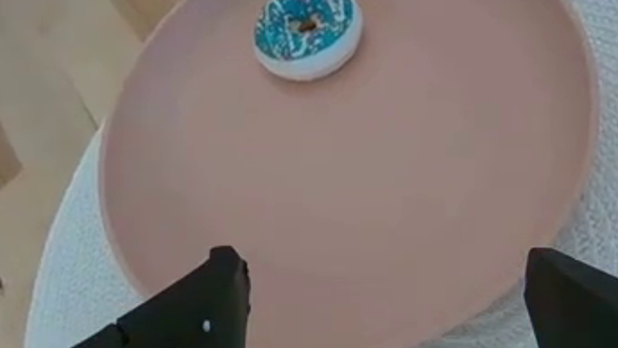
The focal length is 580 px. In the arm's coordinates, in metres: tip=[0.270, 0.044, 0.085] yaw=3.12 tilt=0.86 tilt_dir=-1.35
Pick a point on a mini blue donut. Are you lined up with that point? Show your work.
Mini blue donut: at (307, 29)
Spot straight below the gripper: (428, 342)
Gap right in the picture ≈ -0.043 m
Gap up in the picture ≈ 0.133 m
Picture right, in the arm's axes = (cos(yaw), sin(yaw)) = (cos(3.12), sin(3.12)) = (-1.000, 0.022)
Picture up, in the arm's axes = (-sin(yaw), cos(yaw)) = (-0.022, -1.000)
Move = gap right · picture right + gap up · picture up = -0.043 · (-1.000, 0.022) + 0.133 · (-0.022, -1.000) = (0.040, -0.134) m
Goal = tip + move = (0.270, 0.044) + (0.040, -0.134) = (0.310, -0.090) m
Distance to move = √(0.040² + (-0.134)²) = 0.140 m
Lined up (within 0.02 m)? 0.140 ≥ 0.02, so no
